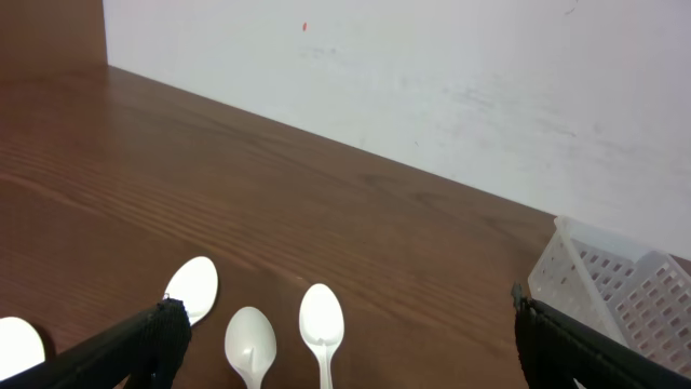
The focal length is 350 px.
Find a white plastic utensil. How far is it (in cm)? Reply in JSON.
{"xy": [192, 285], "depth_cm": 27.8}
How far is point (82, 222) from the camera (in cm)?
31.3
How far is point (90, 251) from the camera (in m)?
0.289
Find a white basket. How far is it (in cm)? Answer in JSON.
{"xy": [610, 281], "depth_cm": 38.6}
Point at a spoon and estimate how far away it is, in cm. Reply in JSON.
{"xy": [322, 325], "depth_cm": 28.1}
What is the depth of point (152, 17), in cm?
57.2
